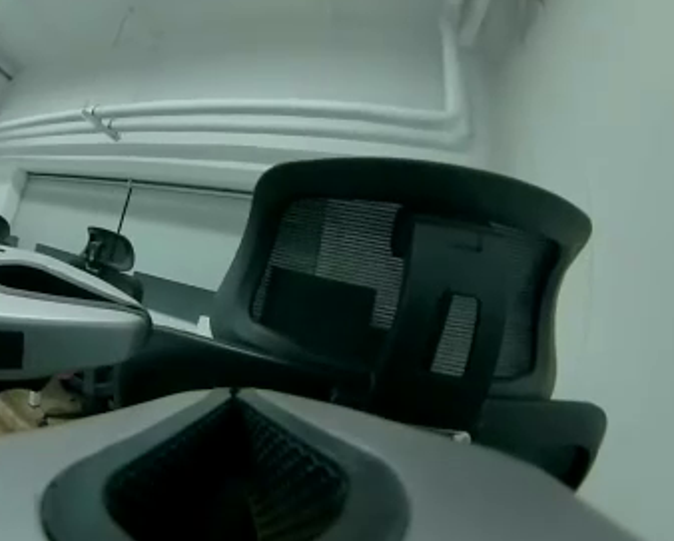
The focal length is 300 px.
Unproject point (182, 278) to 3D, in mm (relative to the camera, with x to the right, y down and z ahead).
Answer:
(-1179, 77, 2119)

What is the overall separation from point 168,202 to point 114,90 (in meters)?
1.288

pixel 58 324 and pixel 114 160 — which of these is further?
pixel 114 160

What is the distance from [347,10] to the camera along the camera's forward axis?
1.905m

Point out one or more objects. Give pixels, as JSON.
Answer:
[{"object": "chair", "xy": [415, 280]}]

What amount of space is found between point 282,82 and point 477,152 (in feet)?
4.736

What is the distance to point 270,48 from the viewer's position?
203.1cm

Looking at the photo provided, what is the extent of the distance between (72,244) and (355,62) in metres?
3.007

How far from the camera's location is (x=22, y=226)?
213.0 cm

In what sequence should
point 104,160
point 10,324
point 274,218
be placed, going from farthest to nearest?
point 104,160 → point 274,218 → point 10,324

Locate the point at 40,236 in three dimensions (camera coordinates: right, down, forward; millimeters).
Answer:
(-3039, -317, 2119)

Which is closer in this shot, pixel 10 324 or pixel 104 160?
pixel 10 324

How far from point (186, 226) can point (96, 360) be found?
2.375 metres

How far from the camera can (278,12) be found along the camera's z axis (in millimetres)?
1882

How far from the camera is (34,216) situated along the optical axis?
214.4 centimetres

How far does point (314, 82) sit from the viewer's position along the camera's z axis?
202.5 centimetres

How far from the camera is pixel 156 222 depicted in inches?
85.63

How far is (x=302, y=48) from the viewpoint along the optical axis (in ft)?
6.691
